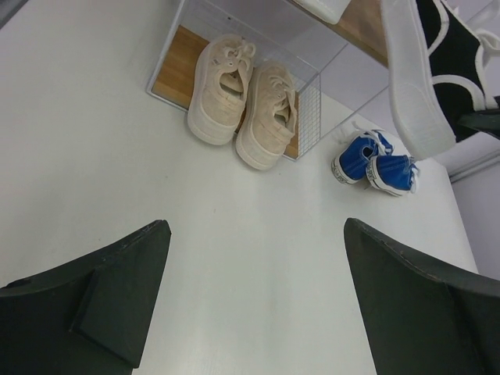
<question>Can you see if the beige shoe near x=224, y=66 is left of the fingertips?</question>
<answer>yes</answer>
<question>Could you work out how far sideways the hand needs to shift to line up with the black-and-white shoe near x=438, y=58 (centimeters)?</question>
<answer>right by 16.4</answer>
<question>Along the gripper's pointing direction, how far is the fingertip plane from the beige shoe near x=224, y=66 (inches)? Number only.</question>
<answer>14.7</answer>
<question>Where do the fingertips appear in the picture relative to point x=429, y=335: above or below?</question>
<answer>above</answer>
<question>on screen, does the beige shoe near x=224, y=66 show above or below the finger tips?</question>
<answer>above</answer>
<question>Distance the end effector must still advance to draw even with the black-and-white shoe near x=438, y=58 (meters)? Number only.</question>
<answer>0.186</answer>
